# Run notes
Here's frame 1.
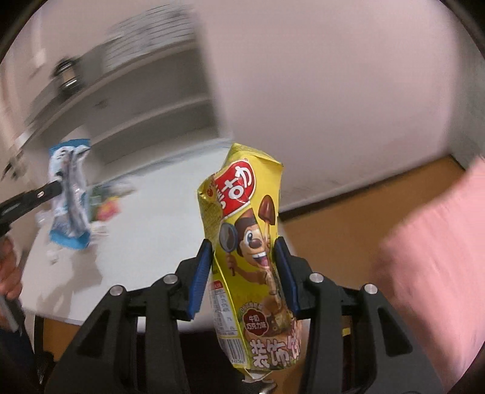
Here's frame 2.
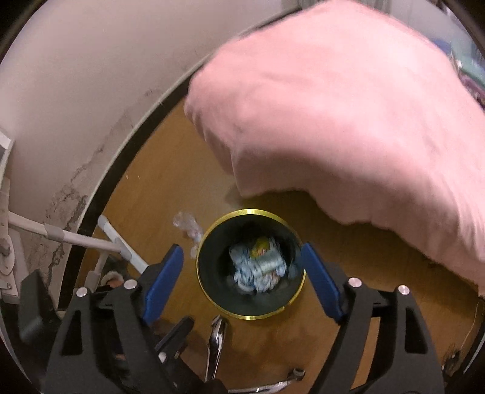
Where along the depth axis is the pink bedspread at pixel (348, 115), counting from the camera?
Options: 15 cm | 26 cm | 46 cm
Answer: 26 cm
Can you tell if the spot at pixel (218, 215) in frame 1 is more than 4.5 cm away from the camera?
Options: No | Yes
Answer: Yes
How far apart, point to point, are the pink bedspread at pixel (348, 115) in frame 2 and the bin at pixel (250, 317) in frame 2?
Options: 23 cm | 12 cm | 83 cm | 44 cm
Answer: 44 cm
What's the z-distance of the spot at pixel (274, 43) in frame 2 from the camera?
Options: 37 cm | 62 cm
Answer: 37 cm
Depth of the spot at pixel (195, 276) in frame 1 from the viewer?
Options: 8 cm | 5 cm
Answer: 8 cm
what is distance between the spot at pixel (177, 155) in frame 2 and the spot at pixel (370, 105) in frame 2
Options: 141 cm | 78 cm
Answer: 78 cm
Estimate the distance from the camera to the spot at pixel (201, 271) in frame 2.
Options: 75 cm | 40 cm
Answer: 40 cm
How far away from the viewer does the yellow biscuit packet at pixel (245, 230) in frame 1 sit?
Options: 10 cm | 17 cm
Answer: 10 cm
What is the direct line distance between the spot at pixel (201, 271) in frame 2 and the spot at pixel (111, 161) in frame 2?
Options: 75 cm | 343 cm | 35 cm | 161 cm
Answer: 75 cm
